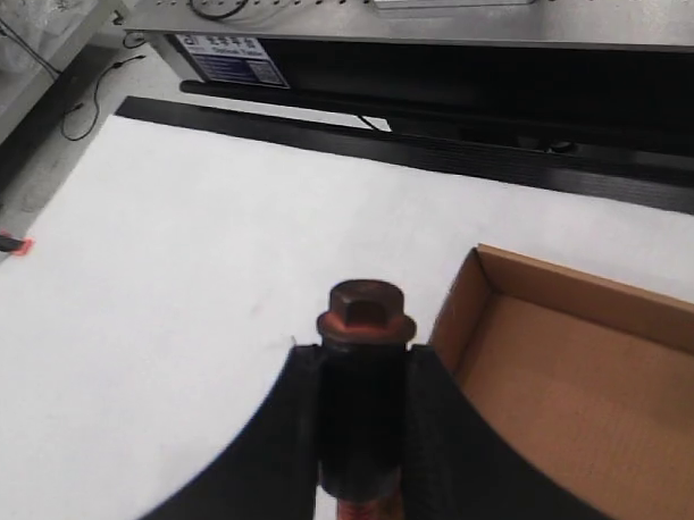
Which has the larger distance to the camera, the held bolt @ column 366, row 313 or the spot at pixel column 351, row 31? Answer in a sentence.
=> In this photo, of the held bolt @ column 366, row 313 and the spot at pixel column 351, row 31, the more distant one is the spot at pixel column 351, row 31.
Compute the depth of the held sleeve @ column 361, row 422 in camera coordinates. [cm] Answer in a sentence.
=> The image puts the held sleeve @ column 361, row 422 at a depth of 10.5 cm.
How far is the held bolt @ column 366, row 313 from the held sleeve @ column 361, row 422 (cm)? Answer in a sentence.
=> The estimated distance from the held sleeve @ column 361, row 422 to the held bolt @ column 366, row 313 is 2.0 cm.
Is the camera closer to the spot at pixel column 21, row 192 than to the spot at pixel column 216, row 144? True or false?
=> False
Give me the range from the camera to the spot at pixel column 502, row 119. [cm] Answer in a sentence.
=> The image puts the spot at pixel column 502, row 119 at a depth of 40.6 cm.
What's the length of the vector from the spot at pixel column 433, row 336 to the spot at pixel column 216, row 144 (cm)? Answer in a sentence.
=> The segment joining the spot at pixel column 433, row 336 and the spot at pixel column 216, row 144 has a length of 33.0 cm.
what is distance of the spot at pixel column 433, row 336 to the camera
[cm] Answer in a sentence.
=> From where the picture was taken, the spot at pixel column 433, row 336 is about 27.7 cm away.
